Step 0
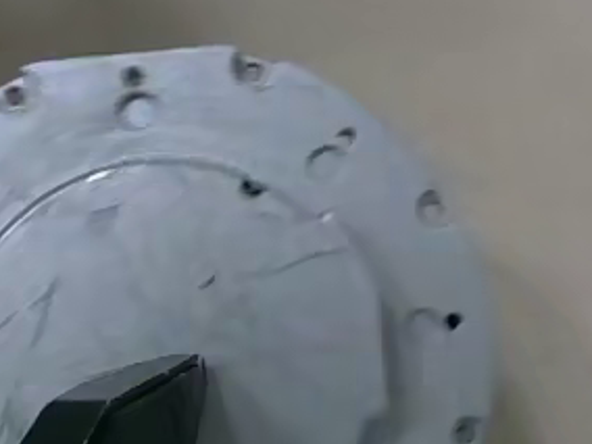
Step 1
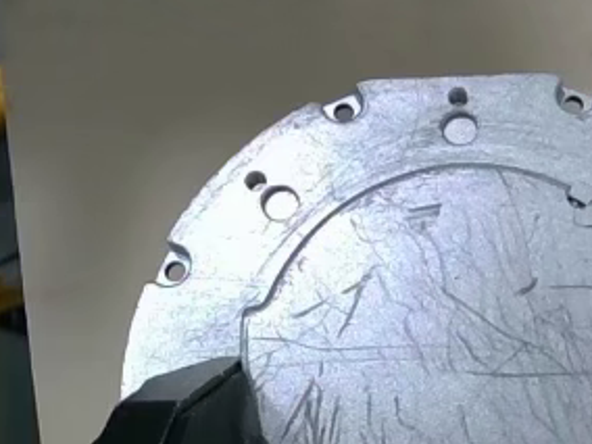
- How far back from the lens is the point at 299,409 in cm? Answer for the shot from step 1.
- about 9.5 cm
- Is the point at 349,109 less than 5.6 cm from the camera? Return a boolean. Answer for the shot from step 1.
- false
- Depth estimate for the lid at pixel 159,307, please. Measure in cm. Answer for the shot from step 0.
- about 10.5 cm
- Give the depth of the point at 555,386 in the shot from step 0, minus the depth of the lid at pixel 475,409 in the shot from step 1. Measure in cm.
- 6.0 cm
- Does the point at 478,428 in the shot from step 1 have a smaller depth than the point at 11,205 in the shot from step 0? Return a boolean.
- true
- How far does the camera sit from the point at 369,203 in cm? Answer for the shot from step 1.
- about 10.3 cm
